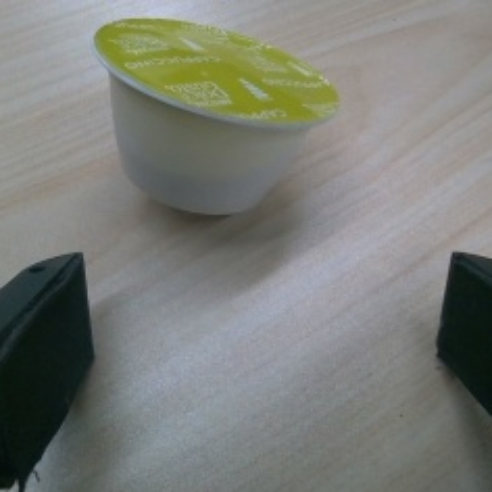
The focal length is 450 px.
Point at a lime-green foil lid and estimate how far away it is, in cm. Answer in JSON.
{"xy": [194, 65], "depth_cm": 9.1}
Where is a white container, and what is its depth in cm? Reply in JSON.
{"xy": [213, 126], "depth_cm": 8.4}
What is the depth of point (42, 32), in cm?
15.6
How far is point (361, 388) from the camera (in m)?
0.099
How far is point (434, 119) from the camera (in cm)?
13.6
